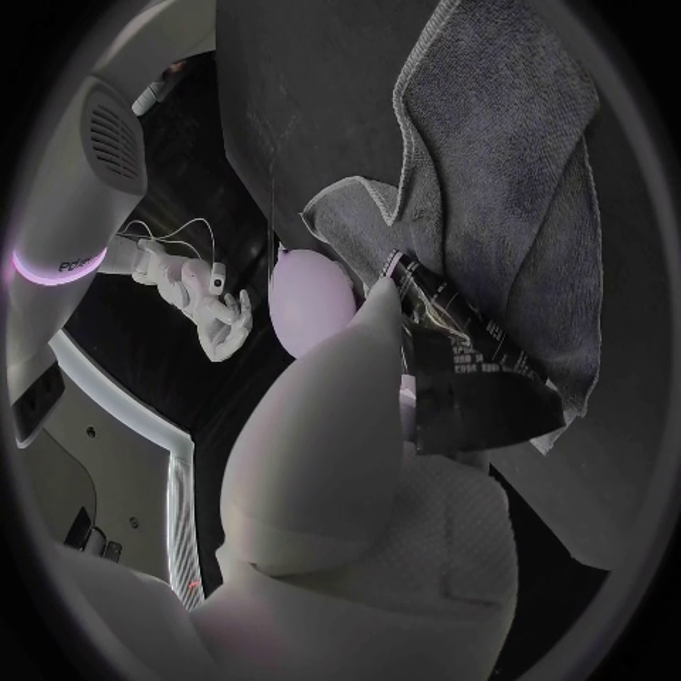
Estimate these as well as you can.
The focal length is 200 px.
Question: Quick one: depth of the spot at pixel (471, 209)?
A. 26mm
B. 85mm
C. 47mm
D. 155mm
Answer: B.

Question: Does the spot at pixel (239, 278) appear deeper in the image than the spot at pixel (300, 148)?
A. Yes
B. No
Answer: A.

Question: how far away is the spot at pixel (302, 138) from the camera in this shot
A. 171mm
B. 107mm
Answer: A.

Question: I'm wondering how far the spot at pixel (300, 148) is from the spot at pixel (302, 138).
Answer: 20mm

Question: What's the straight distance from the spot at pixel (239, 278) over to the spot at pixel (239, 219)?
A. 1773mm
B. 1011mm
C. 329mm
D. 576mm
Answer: C.

